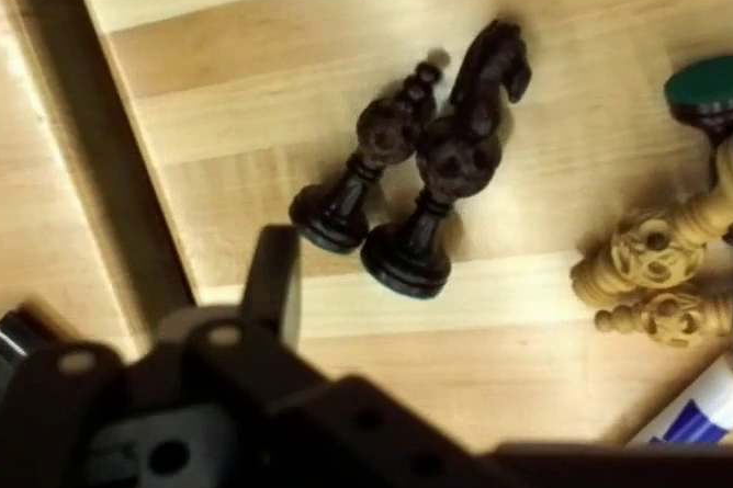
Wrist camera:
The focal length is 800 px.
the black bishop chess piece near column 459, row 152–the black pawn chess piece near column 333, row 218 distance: 2 inches
